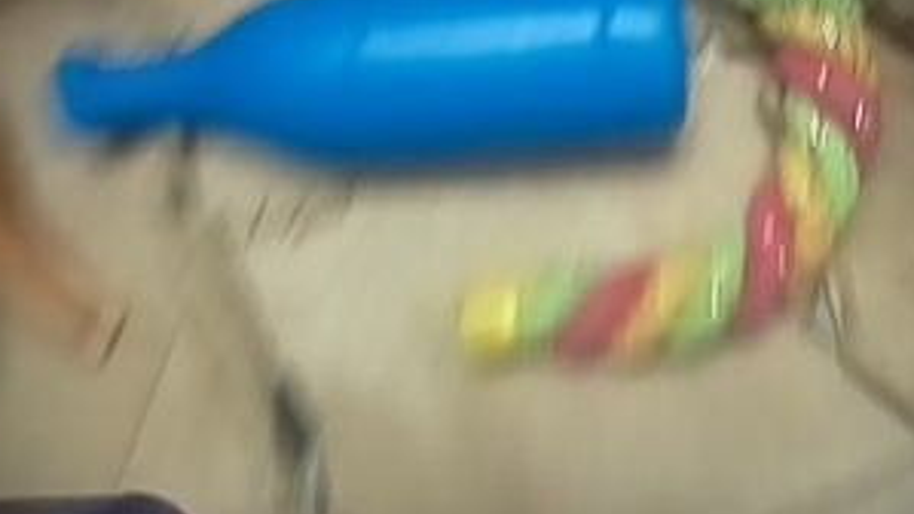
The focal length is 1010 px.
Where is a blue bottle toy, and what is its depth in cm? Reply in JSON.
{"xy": [518, 59], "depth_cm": 17.4}
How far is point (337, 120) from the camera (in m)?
0.18
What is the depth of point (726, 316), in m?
0.18
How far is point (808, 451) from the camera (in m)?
0.19
